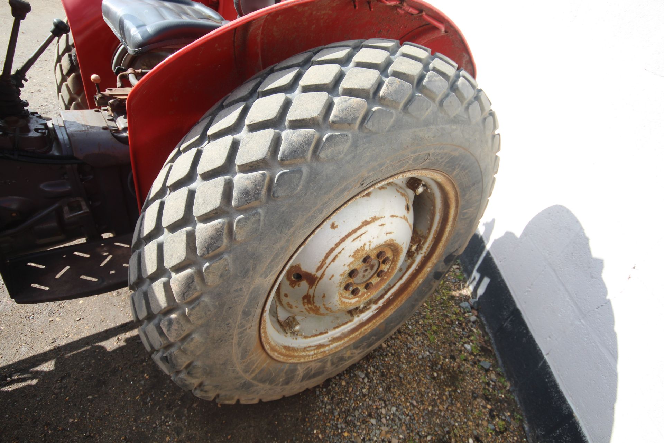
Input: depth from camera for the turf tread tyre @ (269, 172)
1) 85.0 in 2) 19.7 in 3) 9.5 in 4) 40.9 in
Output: 4
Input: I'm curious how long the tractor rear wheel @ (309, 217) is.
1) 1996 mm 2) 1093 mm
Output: 2
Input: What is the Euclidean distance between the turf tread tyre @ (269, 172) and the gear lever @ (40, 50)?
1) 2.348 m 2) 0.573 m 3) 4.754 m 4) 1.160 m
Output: 4
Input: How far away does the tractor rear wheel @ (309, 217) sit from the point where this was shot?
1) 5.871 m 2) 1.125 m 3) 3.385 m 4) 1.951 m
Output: 2
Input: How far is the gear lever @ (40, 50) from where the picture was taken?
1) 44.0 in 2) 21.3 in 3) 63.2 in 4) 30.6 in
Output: 3
